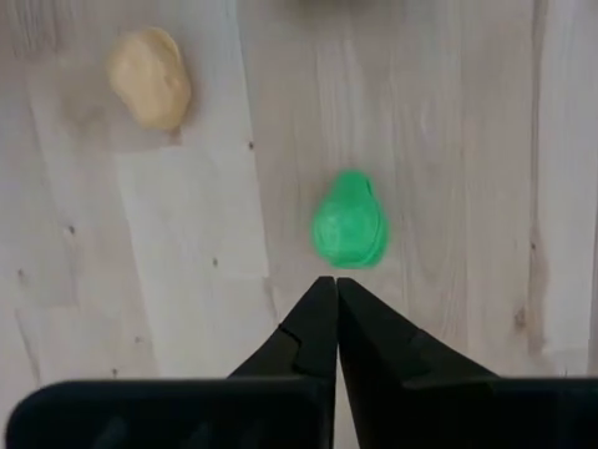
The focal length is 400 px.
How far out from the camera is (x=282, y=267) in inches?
11.18

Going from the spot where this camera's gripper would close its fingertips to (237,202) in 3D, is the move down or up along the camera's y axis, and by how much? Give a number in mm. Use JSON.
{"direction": "up", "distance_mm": 35}

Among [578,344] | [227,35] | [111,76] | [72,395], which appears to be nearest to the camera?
[72,395]

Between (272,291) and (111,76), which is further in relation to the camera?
(272,291)

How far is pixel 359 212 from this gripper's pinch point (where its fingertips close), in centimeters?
13.3

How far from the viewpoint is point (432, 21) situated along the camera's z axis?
254mm

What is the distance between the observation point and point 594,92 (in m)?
0.26

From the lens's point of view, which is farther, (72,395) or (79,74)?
(79,74)

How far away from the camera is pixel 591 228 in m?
0.28

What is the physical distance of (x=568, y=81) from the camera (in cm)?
26.1

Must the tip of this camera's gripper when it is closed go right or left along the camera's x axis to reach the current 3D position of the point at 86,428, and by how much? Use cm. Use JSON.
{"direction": "left", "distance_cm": 3.0}

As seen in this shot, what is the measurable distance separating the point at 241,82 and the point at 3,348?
0.26 metres

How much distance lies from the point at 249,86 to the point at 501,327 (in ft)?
0.81

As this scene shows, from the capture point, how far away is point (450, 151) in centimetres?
27.0

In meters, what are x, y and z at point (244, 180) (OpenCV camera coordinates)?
(-0.036, -0.030, 0.272)

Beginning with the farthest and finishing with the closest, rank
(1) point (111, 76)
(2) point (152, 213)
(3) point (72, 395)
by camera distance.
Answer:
(2) point (152, 213) → (1) point (111, 76) → (3) point (72, 395)

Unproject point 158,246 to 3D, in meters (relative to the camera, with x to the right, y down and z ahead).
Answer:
(-0.097, 0.015, 0.279)

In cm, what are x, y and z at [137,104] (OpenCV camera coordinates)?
(-9.2, -6.9, 23.1)

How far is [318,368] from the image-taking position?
61 mm

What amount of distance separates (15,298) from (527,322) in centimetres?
37.1

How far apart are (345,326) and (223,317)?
0.22 m

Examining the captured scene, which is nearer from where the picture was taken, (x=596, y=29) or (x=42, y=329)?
(x=596, y=29)

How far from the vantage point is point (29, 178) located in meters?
0.27

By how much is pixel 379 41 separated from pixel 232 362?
24.3 cm

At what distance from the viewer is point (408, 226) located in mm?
279

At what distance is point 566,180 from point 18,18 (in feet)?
1.22

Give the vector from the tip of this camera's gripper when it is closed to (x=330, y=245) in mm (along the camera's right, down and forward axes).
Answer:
(8, -8, 130)
